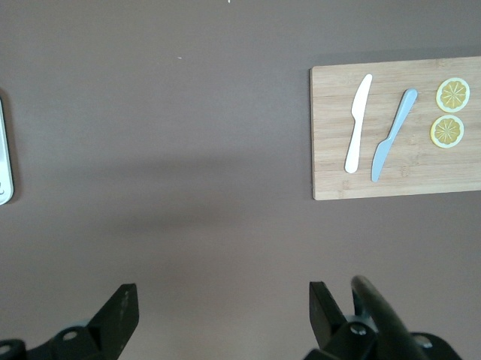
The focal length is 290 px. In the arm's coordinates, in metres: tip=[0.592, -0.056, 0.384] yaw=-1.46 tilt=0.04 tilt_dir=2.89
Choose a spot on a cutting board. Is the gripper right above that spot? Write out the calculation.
Cutting board: at (331, 134)
Going straight down, the gripper lands at: (237, 181)
Offset right in the picture ≈ 0.166 m
Offset up in the picture ≈ 0.084 m
Picture right, in the arm's axes = (cos(yaw), sin(yaw)) = (cos(-1.46), sin(-1.46)) = (0.111, -0.994)
Picture up, in the arm's axes = (-sin(yaw), cos(yaw)) = (0.994, 0.111)
Move = offset right × picture right + offset up × picture up = 0.166 × (0.111, -0.994) + 0.084 × (0.994, 0.111) = (0.102, -0.156) m
Goal = tip + move = (0.592, -0.056) + (0.102, -0.156) = (0.694, -0.212) m
Distance to move = √(0.102² + (-0.156)²) = 0.186 m
Lined up (within 0.02 m)? 0.186 ≥ 0.02, so no
